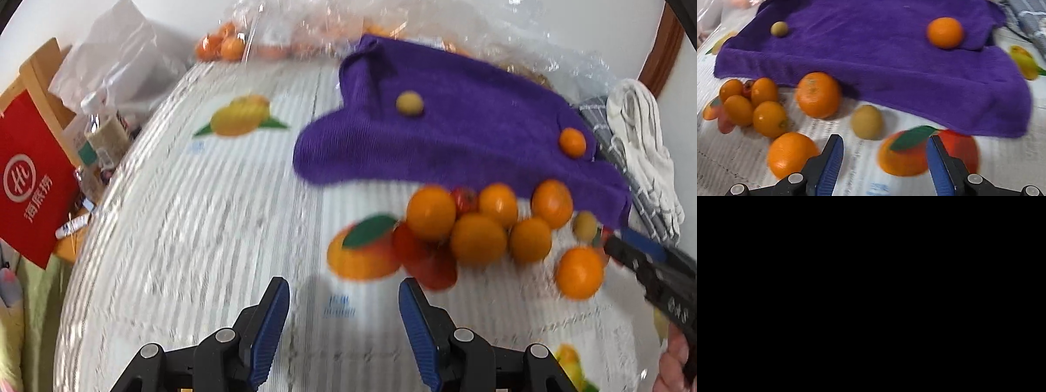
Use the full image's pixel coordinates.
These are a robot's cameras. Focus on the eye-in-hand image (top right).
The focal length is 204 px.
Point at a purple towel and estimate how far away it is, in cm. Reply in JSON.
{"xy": [881, 41], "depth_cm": 23.8}
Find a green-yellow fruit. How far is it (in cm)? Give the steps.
Position in the image: (866, 121)
Opposite edges: (867, 104), (867, 139)
Size in the image = 139 − 104 = 35 px
Physical size ≈ 2.8 cm
Distance from the camera = focal length × physical size ÷ size in the image = 204 × 2.8 ÷ 35 = 16.3 cm
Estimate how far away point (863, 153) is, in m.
0.16
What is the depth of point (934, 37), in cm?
21.3
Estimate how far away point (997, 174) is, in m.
0.14
